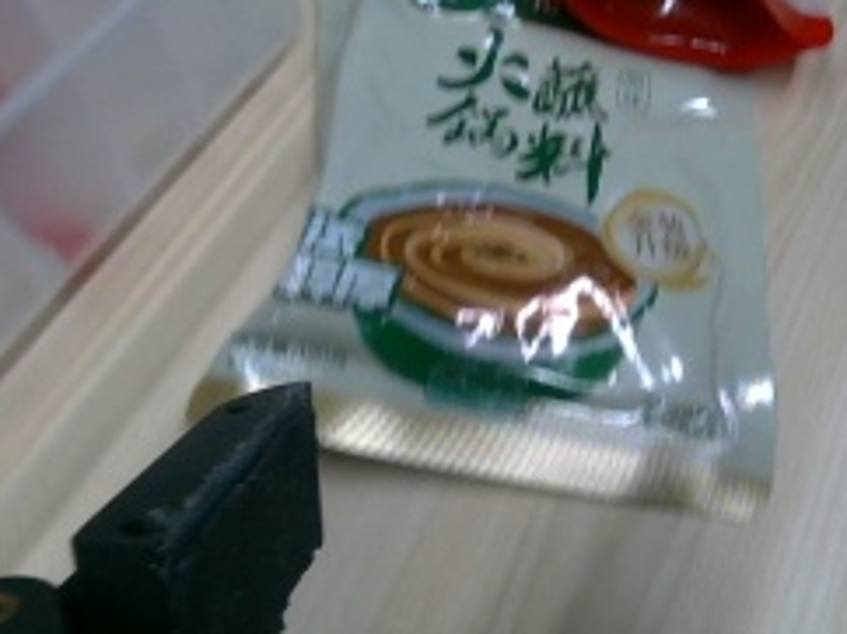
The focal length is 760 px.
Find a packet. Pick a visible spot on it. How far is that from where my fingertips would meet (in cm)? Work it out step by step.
Where the fingertips would meet: at (611, 421), depth ≈ 11.2 cm
Packet: at (509, 313), depth ≈ 15.9 cm
Forward = object depth - fingertip depth = 15.9 - 11.2 = 4.7 cm
Right of the fingertips ≈ -1.7 cm
Down from the fingertips ≈ -2.0 cm
Straight-line distance = sqrt(forward^2 + right^2 + down^2) = sqrt(4.7^2 + (-1.7)^2 + (-2.0)^2) = 5.4 cm
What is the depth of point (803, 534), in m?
0.159
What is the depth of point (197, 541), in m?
0.067
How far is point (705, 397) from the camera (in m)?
0.164
